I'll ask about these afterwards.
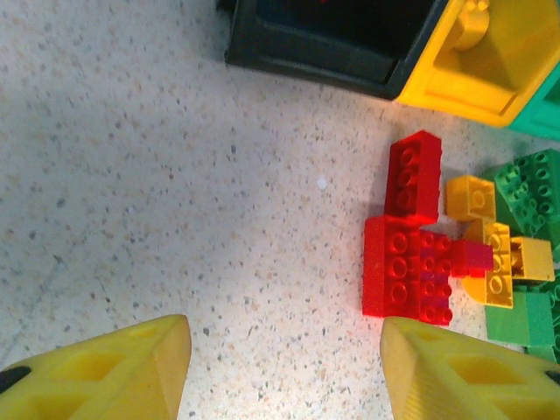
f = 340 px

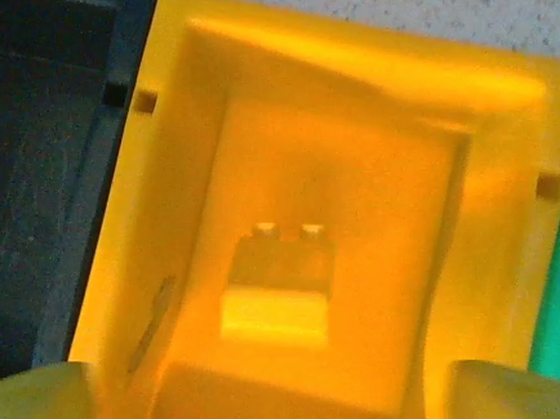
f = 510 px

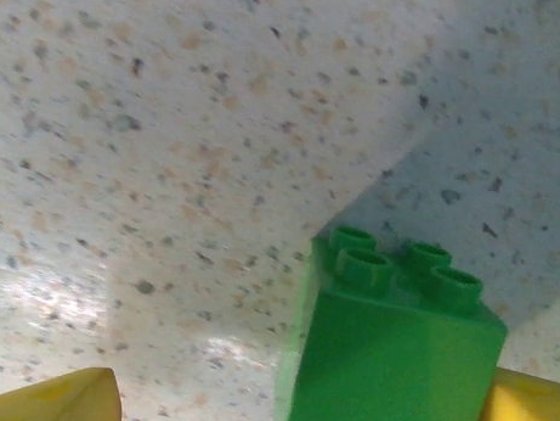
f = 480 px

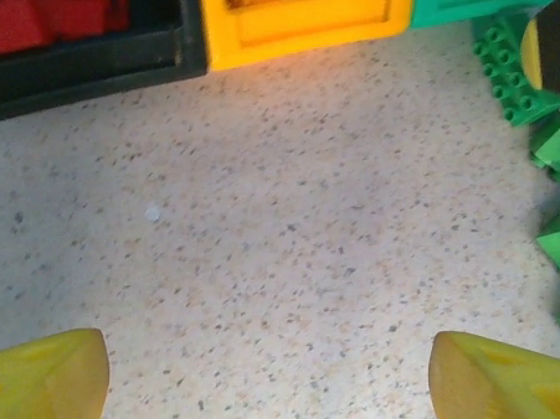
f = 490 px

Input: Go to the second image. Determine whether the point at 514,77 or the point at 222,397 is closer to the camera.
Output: the point at 514,77
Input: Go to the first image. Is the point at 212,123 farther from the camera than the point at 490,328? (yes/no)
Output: no
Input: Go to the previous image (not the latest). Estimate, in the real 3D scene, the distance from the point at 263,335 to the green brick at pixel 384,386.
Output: 3.9 centimetres
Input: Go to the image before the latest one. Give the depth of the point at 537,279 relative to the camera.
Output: 10.6 centimetres
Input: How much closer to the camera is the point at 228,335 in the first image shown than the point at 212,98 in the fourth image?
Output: 8.4 centimetres
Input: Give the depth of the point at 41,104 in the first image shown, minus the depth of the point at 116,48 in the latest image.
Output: -5.0 centimetres
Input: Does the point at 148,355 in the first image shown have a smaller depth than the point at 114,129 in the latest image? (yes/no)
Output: yes
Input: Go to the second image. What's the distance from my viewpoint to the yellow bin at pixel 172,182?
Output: 16.2 centimetres
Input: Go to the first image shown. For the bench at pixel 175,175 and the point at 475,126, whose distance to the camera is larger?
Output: the point at 475,126
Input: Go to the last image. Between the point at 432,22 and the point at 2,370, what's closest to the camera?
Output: the point at 2,370
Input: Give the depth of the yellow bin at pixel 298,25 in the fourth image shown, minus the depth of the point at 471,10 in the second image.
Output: 3.3 centimetres
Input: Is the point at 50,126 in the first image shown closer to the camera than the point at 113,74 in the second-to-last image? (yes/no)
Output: no
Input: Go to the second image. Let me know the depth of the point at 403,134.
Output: 20.4 centimetres
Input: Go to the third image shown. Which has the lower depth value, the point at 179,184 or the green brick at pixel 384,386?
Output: the green brick at pixel 384,386
